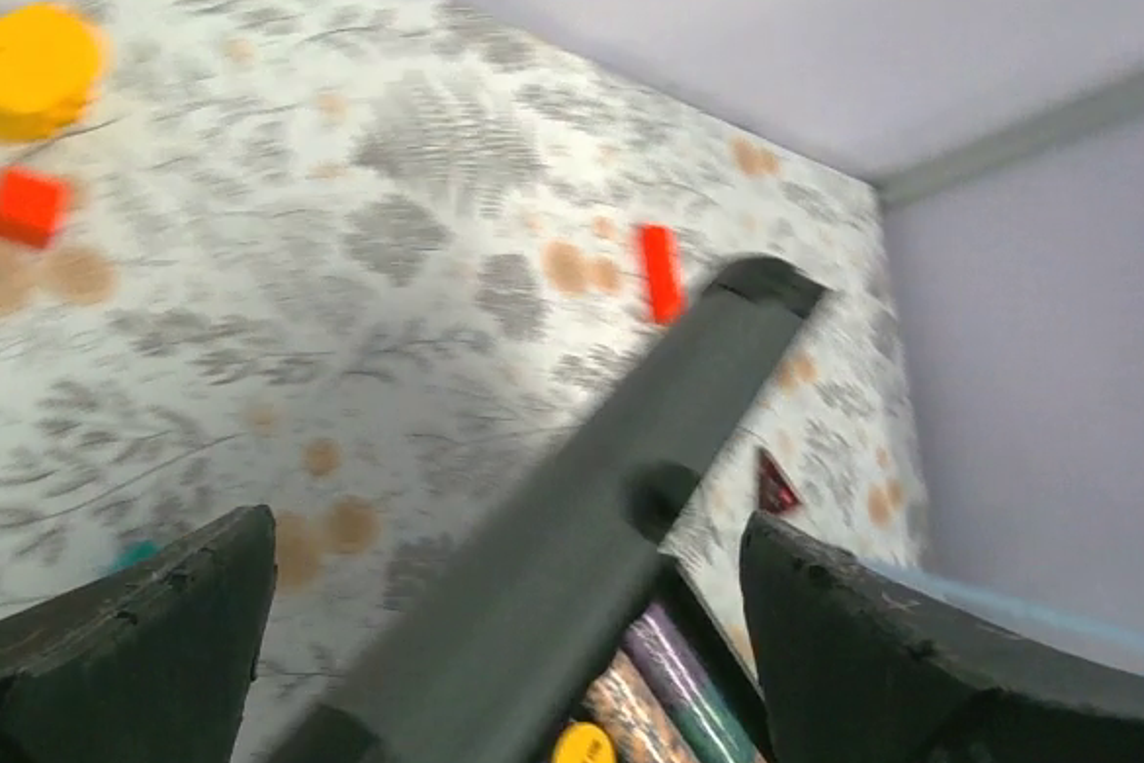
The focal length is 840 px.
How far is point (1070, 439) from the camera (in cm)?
81.4
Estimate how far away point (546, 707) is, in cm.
23.1
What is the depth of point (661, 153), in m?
0.695
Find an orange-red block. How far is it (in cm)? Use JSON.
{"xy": [28, 202], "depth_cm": 35.1}
